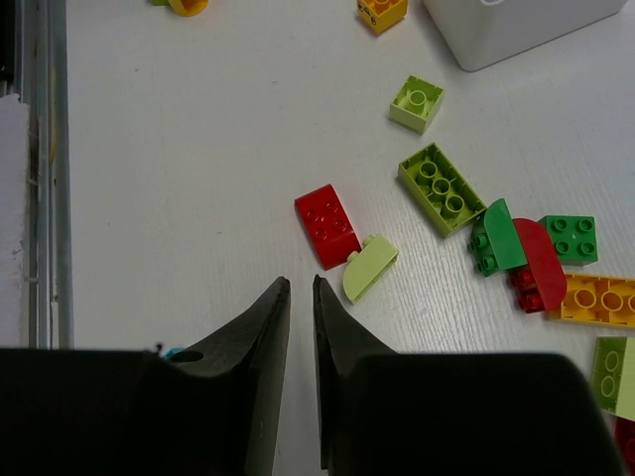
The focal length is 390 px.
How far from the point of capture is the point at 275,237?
31.3 cm

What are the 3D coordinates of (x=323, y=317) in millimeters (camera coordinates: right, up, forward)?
(2, -20, 103)

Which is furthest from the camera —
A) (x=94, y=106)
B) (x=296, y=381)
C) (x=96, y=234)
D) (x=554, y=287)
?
(x=94, y=106)

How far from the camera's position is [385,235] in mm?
302

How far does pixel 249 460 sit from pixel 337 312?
1.70 inches

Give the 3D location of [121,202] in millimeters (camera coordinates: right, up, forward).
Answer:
(-173, 36, 341)

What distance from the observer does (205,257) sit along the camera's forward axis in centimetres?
31.7

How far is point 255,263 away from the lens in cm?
31.1

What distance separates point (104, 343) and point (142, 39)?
29.3 centimetres

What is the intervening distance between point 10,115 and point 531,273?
18.90 inches

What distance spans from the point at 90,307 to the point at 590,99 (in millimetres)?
440

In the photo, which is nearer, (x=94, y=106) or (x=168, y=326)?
(x=168, y=326)

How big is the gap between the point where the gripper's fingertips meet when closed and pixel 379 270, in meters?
0.125

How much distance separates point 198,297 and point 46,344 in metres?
0.144

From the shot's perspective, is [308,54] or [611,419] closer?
[611,419]

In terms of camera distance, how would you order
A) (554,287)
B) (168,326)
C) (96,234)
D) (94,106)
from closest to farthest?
(554,287) → (168,326) → (96,234) → (94,106)

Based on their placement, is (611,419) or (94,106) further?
(94,106)

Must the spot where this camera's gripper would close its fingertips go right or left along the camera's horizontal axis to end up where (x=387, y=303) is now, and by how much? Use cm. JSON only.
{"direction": "right", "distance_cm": 5.8}

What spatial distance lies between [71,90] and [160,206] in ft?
0.544

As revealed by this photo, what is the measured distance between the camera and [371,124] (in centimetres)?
32.6

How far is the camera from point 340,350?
0.080 meters

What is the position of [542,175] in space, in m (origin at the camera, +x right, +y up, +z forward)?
(0.173, 0.053, 0.296)

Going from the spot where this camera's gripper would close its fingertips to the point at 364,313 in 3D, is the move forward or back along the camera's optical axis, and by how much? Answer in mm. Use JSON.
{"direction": "forward", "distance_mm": 140}

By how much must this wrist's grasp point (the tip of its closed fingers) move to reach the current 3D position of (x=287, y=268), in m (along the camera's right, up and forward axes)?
(-0.018, -0.003, 0.156)

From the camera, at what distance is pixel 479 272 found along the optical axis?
286 millimetres

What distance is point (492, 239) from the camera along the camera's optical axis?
0.260 meters

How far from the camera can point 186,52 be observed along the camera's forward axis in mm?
371
